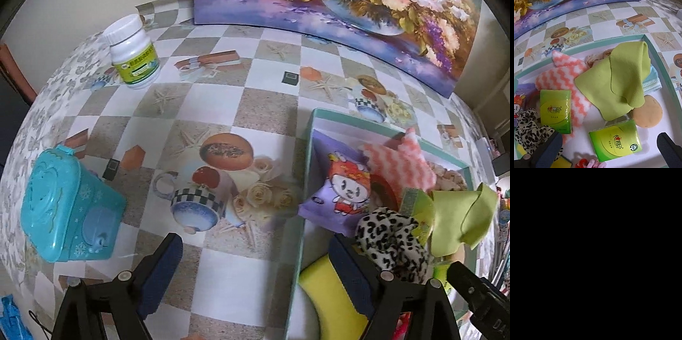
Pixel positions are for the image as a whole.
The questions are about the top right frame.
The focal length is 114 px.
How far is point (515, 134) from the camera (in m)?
0.118
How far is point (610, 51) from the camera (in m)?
0.172
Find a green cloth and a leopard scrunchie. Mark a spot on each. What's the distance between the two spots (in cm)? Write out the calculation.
Green cloth: pixel (619, 78), depth ~ 13.0 cm
Leopard scrunchie: pixel (529, 128), depth ~ 11.6 cm
Gap in the image plane ~ 12.8 cm
Depth gap = 13.0 - 11.6 = 1.4 cm
Straight-line distance = sqrt(gap in the image plane**2 + depth gap**2) = sqrt(12.8**2 + 1.4**2) = 12.9 cm
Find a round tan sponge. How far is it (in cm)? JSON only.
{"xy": [647, 111], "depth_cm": 16.0}
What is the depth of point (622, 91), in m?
0.137
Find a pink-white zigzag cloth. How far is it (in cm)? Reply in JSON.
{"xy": [568, 79], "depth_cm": 17.0}
